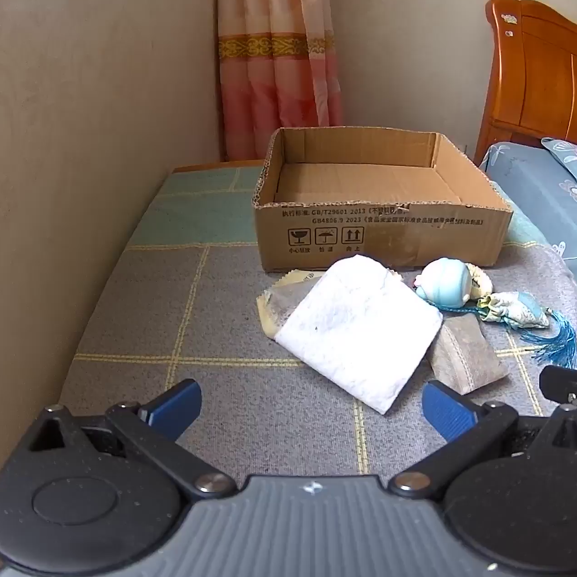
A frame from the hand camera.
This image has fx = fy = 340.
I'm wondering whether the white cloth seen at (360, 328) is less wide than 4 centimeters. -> Nope
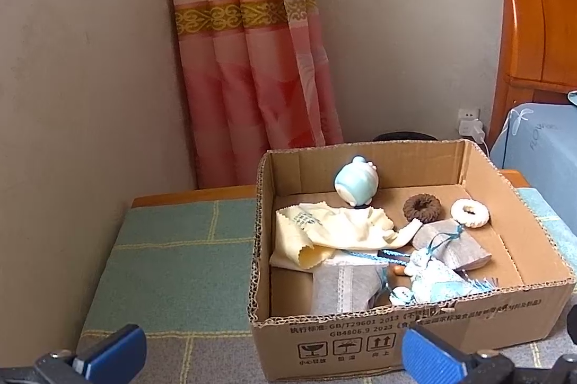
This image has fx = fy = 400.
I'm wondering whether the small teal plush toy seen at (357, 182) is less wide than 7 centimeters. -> Yep
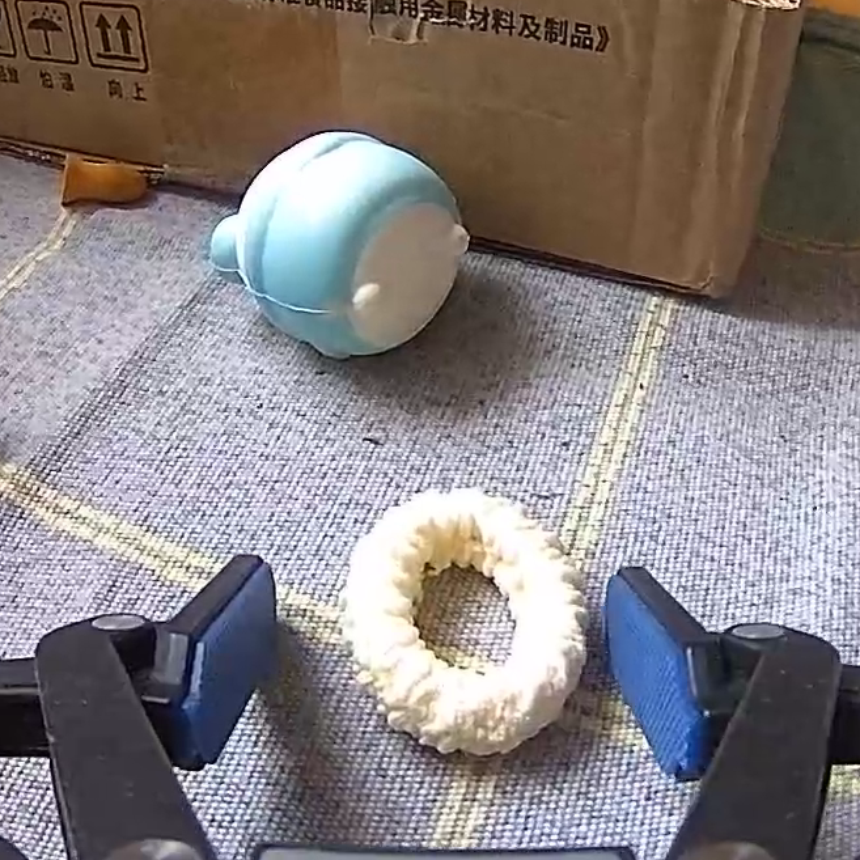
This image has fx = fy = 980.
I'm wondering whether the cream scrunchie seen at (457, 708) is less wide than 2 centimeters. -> Nope
